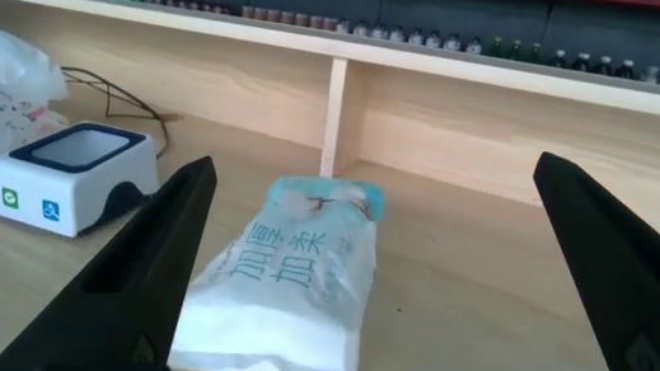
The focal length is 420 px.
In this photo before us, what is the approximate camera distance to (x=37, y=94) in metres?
0.51

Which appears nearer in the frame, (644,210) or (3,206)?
(3,206)

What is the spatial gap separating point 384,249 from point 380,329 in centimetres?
11.1

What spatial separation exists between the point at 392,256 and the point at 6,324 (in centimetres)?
31.7

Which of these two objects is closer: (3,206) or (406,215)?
(3,206)

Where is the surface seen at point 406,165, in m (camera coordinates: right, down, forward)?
(0.108, -0.027, 0.581)

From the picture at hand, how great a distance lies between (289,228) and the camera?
295 millimetres

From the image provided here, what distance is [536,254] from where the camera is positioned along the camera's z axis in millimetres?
439

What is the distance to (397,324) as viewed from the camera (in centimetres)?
33.7

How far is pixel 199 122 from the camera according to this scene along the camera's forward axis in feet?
2.28

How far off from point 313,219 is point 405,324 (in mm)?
121

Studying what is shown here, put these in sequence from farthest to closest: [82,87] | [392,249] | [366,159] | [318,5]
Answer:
[318,5] > [82,87] > [366,159] > [392,249]

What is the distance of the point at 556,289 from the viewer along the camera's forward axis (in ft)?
1.29

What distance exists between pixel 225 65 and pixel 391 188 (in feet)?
1.10

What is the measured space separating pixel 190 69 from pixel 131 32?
131mm

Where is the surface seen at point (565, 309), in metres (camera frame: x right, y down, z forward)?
(0.216, 0.114, 0.369)

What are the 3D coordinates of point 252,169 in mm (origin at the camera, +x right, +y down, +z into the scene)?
(-104, -21, 566)

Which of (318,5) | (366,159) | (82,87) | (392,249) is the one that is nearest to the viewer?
(392,249)

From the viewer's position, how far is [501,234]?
468 millimetres

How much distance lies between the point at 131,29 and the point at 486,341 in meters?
0.72

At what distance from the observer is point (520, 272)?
410 millimetres

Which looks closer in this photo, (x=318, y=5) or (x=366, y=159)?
(x=366, y=159)

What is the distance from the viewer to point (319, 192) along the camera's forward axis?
34.4cm
